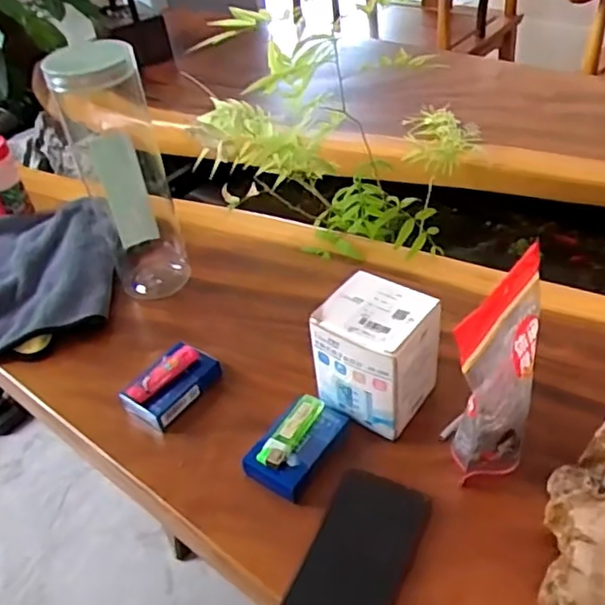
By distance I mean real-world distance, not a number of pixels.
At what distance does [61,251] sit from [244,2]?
1.791 meters

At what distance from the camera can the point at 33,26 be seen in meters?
1.824

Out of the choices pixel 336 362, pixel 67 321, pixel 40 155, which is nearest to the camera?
pixel 336 362

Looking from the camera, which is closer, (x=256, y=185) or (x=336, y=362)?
(x=336, y=362)

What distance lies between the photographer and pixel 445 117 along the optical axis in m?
0.916

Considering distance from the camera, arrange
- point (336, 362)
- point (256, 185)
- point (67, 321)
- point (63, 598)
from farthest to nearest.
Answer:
point (63, 598), point (256, 185), point (67, 321), point (336, 362)

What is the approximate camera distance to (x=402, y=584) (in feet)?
1.576

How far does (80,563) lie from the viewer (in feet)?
4.334

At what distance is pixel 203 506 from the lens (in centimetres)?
54.8

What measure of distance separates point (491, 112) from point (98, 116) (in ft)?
2.147

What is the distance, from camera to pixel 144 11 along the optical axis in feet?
4.580

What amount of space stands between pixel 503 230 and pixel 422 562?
2.044ft

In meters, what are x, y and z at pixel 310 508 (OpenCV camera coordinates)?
(0.006, 0.174, 0.536)

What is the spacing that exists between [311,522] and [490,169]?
0.613m

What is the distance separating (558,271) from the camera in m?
0.886

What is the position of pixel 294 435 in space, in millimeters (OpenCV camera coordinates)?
(-7, 118, 561)

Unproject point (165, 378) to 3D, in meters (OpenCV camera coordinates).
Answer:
(-0.137, 0.076, 0.634)

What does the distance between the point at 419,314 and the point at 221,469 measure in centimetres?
22.7

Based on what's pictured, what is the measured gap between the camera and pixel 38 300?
0.767 m

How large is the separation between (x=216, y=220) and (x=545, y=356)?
0.421 meters

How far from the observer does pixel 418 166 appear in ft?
3.061

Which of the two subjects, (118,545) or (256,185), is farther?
(118,545)

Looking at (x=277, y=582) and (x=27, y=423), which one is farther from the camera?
(x=27, y=423)
